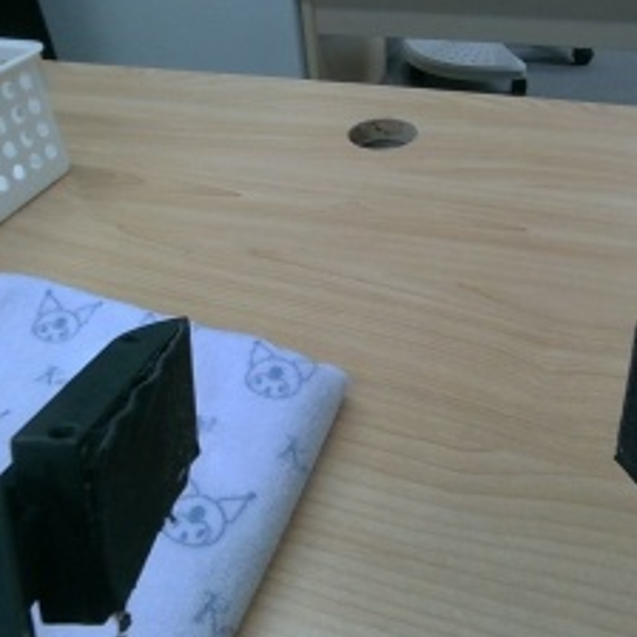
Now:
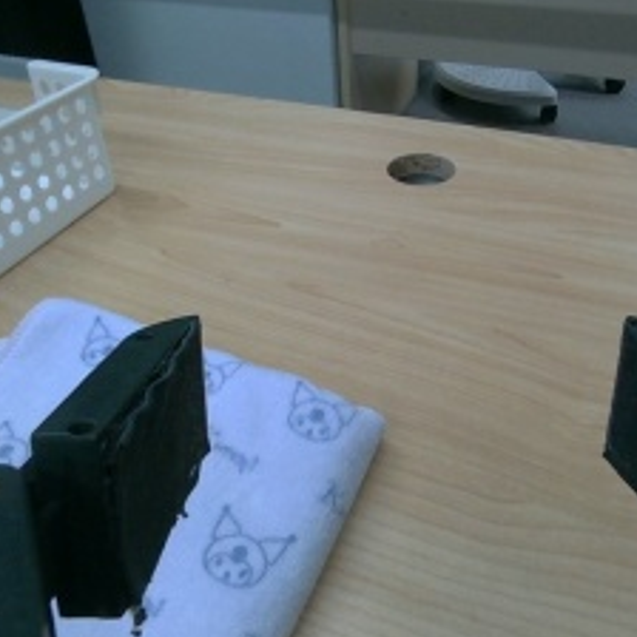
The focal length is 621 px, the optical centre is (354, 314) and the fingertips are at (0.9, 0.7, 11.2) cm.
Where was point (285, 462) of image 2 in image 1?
[244, 421]
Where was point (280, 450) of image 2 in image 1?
[237, 410]
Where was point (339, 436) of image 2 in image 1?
[299, 392]
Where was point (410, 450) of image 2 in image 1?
[375, 406]
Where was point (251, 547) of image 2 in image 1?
[209, 507]
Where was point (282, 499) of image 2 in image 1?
[241, 457]
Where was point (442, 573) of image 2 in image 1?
[409, 524]
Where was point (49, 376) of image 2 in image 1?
out of view
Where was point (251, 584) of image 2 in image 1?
[210, 542]
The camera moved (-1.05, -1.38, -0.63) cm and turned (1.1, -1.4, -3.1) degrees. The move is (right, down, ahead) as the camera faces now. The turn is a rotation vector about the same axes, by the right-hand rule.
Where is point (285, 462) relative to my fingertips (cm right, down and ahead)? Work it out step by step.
Match in image 1: (244, 421)
Lens distortion: small
With the camera's turn undone = (244, 421) rotated by (-1.1, 1.4, 3.1) degrees = (253, 427)
Parallax in y = 427 - 462 = -35 px
Pixels from centre = 427 - 314 = 113 px
Depth = (focal length * move down - pixels from centre * move ahead) / parallax = (621 * (-1.38) - 113 * (-0.63)) / (-35) = (-856.98 - (-71.19)) / (-35) = -785.79 / (-35) = 22.5 cm
Right of the camera = (x - centre x) * depth / focal length = (285 - 354) * 22.5 / 621 = -2.5 cm
Down from the camera = (y - centre y) * depth / focal length = (462 - 314) * 22.5 / 621 = 5.4 cm
Offset = (right, down, depth) - fingertips = (-2.5, 5.4, 22.5) - (0.9, 0.7, 11.2) = (-3.4, 4.7, 11.3) cm
Between the fingers? no
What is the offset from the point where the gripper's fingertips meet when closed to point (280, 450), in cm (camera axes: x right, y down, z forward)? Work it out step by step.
Match in image 1: (237, 410)
Lens distortion: small
With the camera's turn undone = (237, 410) rotated by (-1.1, 1.4, 3.1) degrees = (247, 416)
Parallax in y = 416 - 450 = -34 px
Pixels from centre = 416 - 314 = 102 px
Depth = (focal length * move down - pixels from centre * move ahead) / parallax = (621 * (-1.38) - 102 * (-0.63)) / (-34) = (-856.98 - (-64.26)) / (-34) = -792.72 / (-34) = 23.3 cm
Right of the camera = (x - centre x) * depth / focal length = (280 - 354) * 23.3 / 621 = -2.8 cm
Down from the camera = (y - centre y) * depth / focal length = (450 - 314) * 23.3 / 621 = 5.1 cm
Offset = (right, down, depth) - fingertips = (-2.8, 5.1, 23.3) - (0.9, 0.7, 11.2) = (-3.7, 4.4, 12.1) cm
Between the fingers? no
